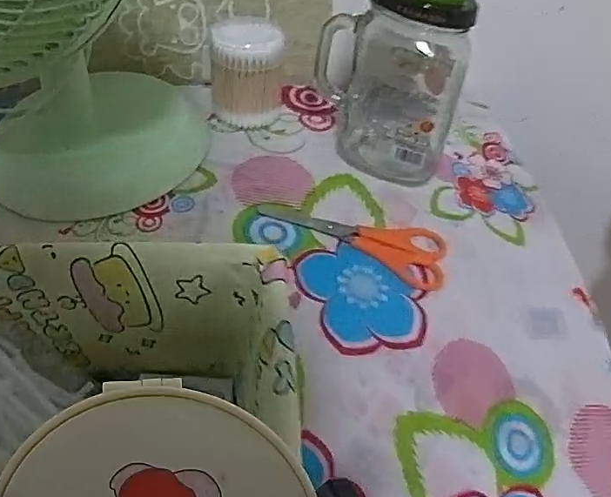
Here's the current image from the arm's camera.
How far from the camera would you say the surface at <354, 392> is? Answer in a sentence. The surface at <354, 392> is at a depth of 10.8 in.
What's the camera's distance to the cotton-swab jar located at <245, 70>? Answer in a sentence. The camera sees the cotton-swab jar located at <245, 70> at a depth of 15.1 in.
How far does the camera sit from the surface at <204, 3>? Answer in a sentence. Measured from the camera, the surface at <204, 3> is 16.5 in away.
